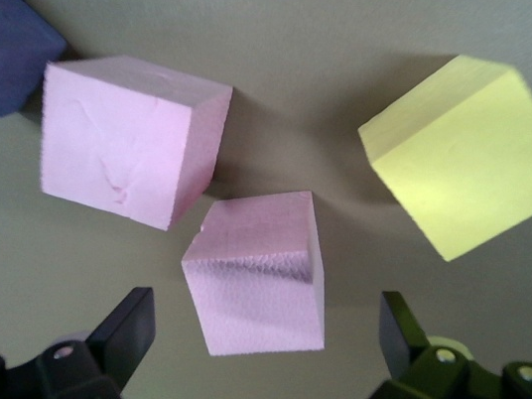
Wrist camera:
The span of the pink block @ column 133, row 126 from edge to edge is 8.3 cm.
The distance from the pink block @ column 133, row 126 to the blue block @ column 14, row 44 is 7.4 cm.
